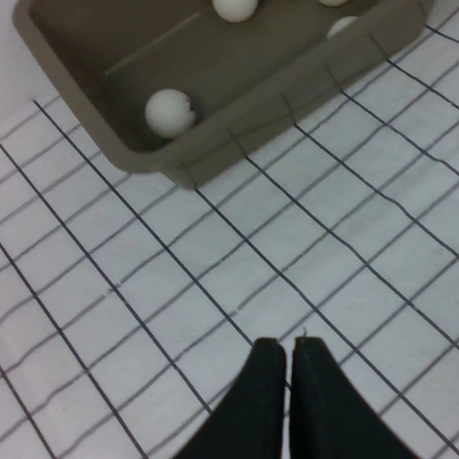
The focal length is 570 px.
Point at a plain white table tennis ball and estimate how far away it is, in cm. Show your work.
Pixel: (168, 109)
Endpoints: (149, 126), (189, 99)
Size in pixels = √((189 - 149)² + (126 - 99)²) = 48 px
Physical size ≈ 3.9 cm
Distance from the camera = focal length · physical size / size in pixels = 570 · 3.9 / 48 = 46.3 cm
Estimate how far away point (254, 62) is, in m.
0.501
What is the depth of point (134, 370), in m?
0.398
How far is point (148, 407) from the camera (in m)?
0.384
